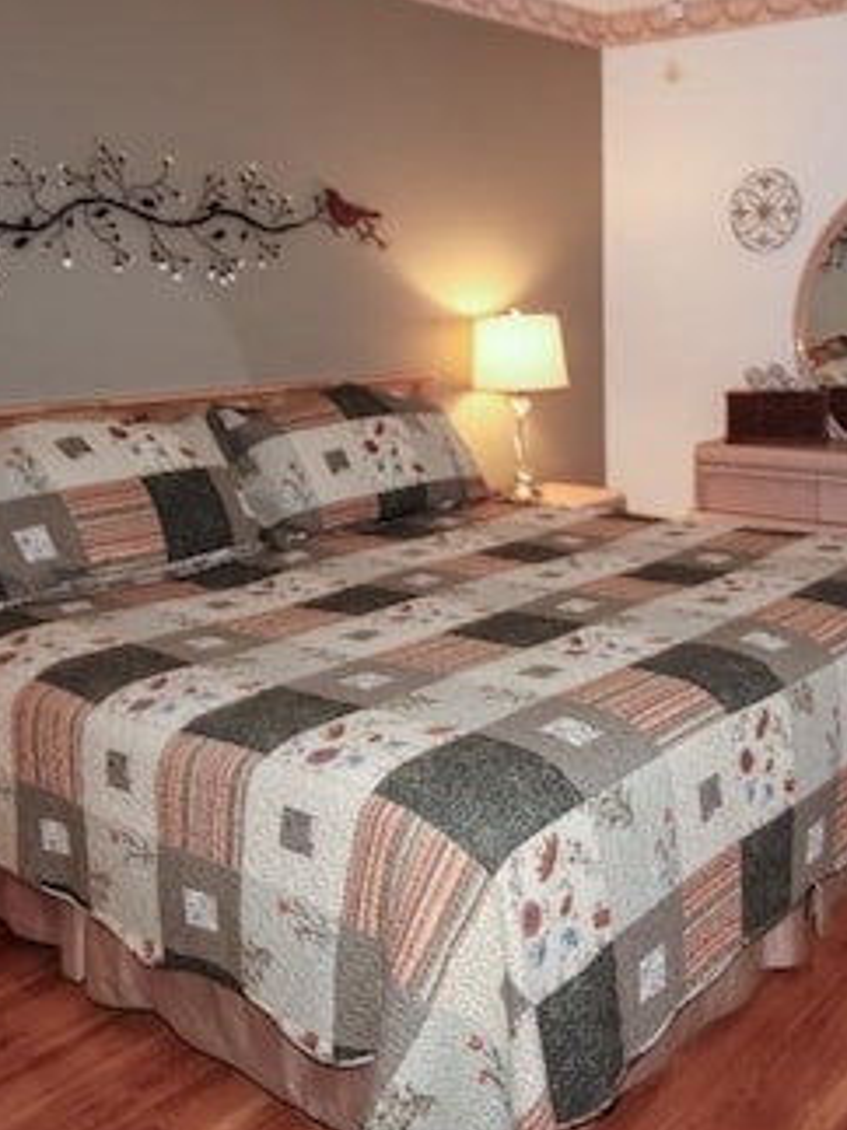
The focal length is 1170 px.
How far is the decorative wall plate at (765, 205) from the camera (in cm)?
448.8
